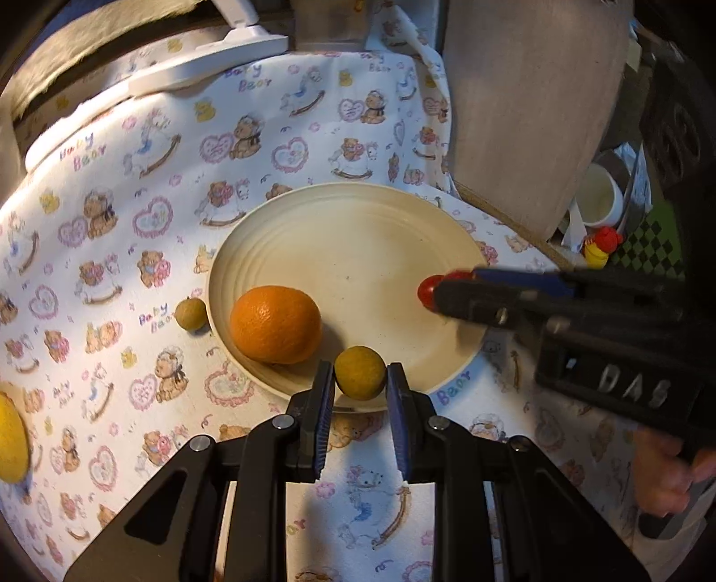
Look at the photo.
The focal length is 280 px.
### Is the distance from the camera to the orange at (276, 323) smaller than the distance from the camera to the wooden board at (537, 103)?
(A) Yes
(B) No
A

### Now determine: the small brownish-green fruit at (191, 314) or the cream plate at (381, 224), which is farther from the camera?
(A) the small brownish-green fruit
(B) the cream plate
B

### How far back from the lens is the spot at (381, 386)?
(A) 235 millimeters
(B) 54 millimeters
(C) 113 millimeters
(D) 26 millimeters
C

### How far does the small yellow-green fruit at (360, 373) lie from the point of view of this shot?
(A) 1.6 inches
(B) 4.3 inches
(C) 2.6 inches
B

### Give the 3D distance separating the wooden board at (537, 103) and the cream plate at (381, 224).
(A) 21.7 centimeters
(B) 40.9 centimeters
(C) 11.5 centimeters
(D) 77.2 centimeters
A

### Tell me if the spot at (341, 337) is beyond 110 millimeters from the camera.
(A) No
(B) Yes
B

